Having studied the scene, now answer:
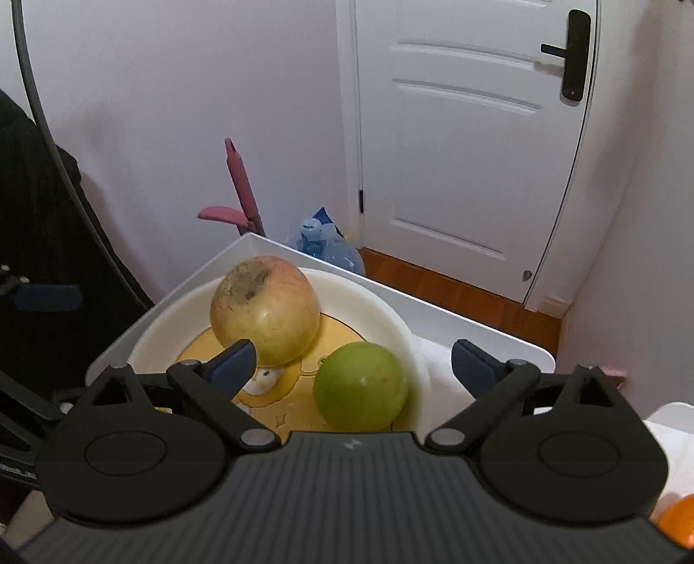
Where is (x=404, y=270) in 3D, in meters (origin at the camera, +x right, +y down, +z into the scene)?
(0.237, 0.002, 1.415)

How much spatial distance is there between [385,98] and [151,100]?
76.6 cm

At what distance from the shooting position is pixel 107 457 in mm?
40

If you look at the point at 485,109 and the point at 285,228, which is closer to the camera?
the point at 485,109

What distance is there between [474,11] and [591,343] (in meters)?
1.03

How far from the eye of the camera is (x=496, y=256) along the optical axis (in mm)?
1159

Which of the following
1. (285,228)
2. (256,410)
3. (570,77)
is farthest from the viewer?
(285,228)

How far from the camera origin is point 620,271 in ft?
2.18

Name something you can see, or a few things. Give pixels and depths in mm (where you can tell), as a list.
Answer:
- blue water jug [325,250]
- duck-printed bowl [382,304]: 221 mm
- blotchy yellow-red apple [265,310]: 180 mm

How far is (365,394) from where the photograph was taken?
0.16 metres

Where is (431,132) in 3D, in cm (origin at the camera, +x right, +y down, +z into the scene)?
(27.2, -46.4, 100.1)

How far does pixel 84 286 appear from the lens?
0.39m

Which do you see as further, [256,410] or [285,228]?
[285,228]

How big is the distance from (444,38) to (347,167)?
0.65m

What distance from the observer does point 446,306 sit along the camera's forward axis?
125.5 cm

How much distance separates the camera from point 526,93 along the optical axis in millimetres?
743

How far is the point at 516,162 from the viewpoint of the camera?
35.29 inches

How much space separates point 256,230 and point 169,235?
1.249ft
